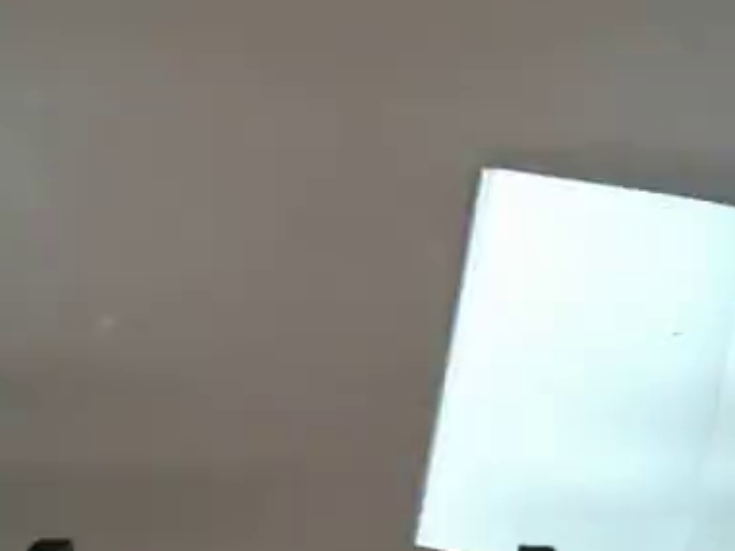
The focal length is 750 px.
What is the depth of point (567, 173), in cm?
40.5
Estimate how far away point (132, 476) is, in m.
0.43
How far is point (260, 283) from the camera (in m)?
0.42
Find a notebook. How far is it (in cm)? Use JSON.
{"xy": [699, 399], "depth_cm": 39.7}
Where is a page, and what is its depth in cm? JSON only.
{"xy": [575, 426], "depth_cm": 40.4}
